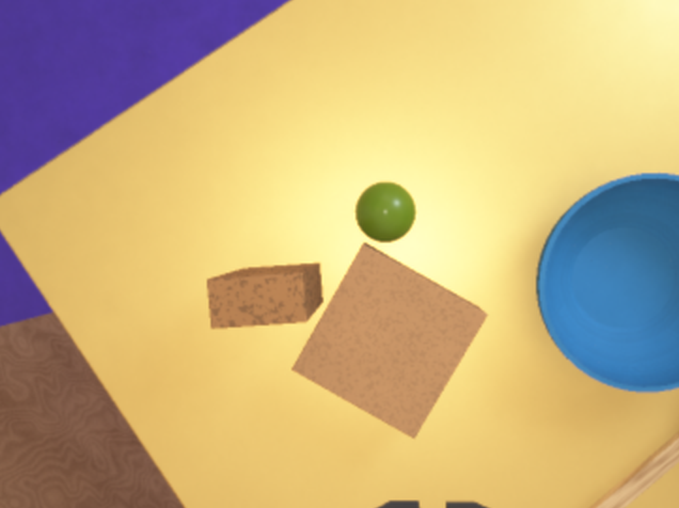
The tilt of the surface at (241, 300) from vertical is 90°.
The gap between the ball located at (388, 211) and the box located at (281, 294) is 3.7cm.
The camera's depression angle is 84°.
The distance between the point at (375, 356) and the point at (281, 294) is 8.3cm.
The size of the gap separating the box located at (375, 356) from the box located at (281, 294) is 0.4cm.
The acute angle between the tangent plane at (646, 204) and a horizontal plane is 43°.
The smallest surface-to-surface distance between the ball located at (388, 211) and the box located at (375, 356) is 0.4cm.
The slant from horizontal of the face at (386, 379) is 0°.
